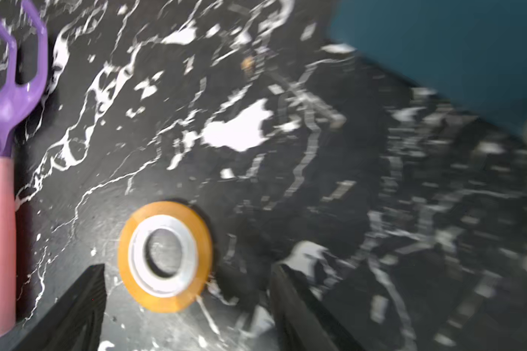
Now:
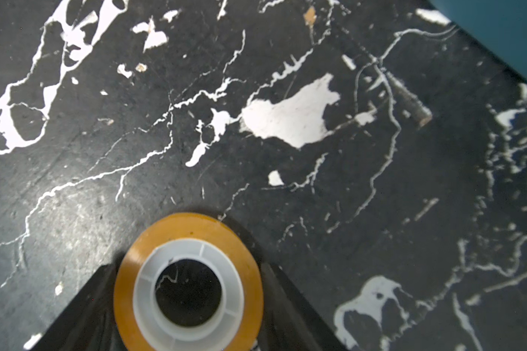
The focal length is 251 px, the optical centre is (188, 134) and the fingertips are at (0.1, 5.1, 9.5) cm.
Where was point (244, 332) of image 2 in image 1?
[199, 276]
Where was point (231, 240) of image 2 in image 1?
[191, 216]
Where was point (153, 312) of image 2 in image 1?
[142, 264]
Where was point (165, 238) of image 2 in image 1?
[147, 215]
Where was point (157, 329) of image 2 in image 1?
[144, 275]
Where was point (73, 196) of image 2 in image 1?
[102, 193]
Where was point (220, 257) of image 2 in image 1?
[181, 227]
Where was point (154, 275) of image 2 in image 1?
[141, 240]
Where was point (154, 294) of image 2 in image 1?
[142, 253]
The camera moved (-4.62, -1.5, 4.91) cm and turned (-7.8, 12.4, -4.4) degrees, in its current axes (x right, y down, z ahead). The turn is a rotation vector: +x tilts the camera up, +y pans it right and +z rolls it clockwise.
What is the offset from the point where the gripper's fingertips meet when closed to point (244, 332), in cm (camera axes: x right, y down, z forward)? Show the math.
In image 1: (199, 276)
Lens distortion: small
Without the rotation = (199, 276) rotated by (7.8, -12.4, 4.4) degrees = (136, 234)
Disparity in x = 136 - 244 = -108 px
Pixels from centre = 136 - 188 = -52 px
Depth = (focal length * move right - pixels from centre * move ahead) / disparity = (251 * (-4.62) - (-52) * 4.91) / (-108) = (-1159.62 - (-255.32)) / (-108) = -904.3 / (-108) = 8.4 cm
Right of the camera ≈ 1.9 cm
Down from the camera ≈ 6.2 cm
Offset = (right, down, depth) - fingertips = (1.9, 6.2, 8.4) - (0.1, 5.1, 9.5) = (1.8, 1.1, -1.1) cm
Between the fingers? yes
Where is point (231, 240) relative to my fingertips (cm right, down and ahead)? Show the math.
In image 1: (191, 216)
Lens distortion: small
Without the rotation = (191, 216) rotated by (7.8, -12.4, 4.4) degrees = (132, 179)
Disparity in x = 132 - 231 = -99 px
Pixels from centre = 132 - 188 = -56 px
Depth = (focal length * move right - pixels from centre * move ahead) / disparity = (251 * (-4.62) - (-56) * 4.91) / (-99) = (-1159.62 - (-274.96)) / (-99) = -884.66 / (-99) = 8.9 cm
Right of the camera ≈ 1.5 cm
Down from the camera ≈ 3.5 cm
Offset = (right, down, depth) - fingertips = (1.5, 3.5, 8.9) - (0.1, 5.1, 9.5) = (1.4, -1.6, -0.6) cm
Between the fingers? maybe
